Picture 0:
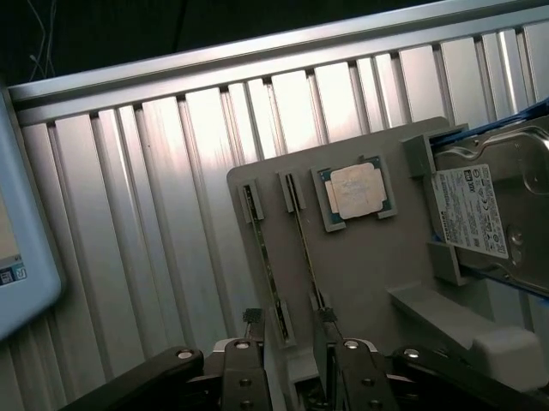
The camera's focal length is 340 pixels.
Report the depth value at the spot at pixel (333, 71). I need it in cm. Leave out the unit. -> 30.7
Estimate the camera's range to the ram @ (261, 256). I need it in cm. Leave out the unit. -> 29.4
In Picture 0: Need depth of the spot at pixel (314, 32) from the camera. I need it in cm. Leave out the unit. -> 30.4
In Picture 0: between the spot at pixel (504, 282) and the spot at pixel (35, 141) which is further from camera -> spot at pixel (35, 141)
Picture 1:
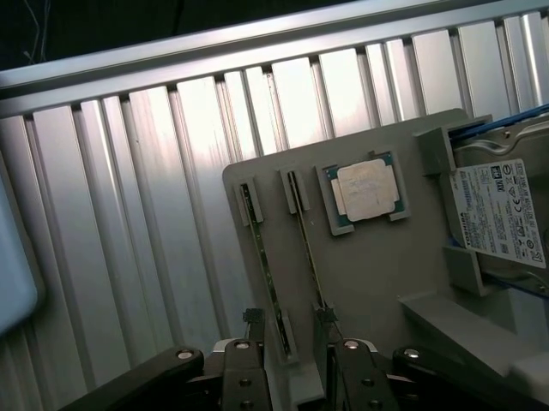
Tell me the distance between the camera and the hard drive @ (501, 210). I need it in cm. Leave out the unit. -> 20.4
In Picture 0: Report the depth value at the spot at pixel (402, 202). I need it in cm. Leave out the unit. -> 30.2
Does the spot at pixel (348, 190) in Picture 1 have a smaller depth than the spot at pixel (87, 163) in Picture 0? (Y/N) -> Y
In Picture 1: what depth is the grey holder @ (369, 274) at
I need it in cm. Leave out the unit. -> 27.5
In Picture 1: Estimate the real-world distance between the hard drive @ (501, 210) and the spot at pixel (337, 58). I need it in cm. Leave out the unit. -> 17.0
